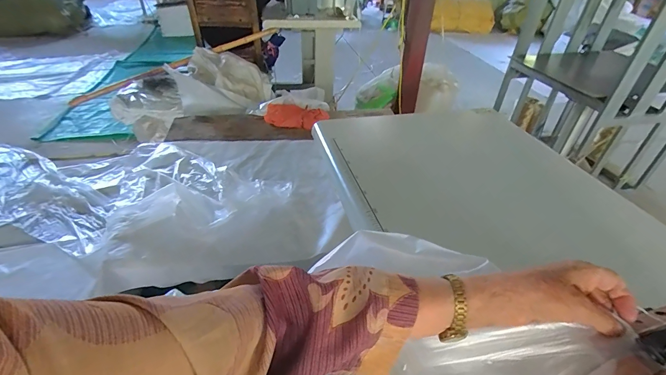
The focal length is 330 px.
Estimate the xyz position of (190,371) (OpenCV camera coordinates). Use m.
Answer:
(-0.095, 0.122, 0.219)

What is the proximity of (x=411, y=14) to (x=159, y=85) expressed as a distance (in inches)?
55.23

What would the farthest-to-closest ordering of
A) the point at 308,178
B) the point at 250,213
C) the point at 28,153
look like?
the point at 28,153, the point at 308,178, the point at 250,213

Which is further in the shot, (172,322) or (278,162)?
(278,162)

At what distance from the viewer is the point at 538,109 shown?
2244 mm

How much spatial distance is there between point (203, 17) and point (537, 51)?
1966 millimetres

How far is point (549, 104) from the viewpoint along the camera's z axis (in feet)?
6.919

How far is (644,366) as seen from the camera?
0.267 meters

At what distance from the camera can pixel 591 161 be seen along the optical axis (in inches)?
64.87

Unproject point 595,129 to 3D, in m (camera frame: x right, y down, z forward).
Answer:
(1.178, -0.260, 1.478)

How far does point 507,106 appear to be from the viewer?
205.7cm

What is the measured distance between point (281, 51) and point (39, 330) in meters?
2.254

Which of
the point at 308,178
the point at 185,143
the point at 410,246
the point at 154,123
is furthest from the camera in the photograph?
the point at 154,123

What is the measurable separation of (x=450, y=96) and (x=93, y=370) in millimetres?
2083

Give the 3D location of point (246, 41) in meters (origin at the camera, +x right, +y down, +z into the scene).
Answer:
(-0.524, -0.882, 1.985)

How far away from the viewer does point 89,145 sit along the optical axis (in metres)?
2.142

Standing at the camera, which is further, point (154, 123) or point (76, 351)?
point (154, 123)

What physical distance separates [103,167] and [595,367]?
2.251m

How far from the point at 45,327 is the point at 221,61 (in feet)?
5.964

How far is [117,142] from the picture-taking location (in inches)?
83.20

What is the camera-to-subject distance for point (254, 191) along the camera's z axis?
938mm

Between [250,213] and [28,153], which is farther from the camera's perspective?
[28,153]

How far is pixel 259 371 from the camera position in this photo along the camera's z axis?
261mm
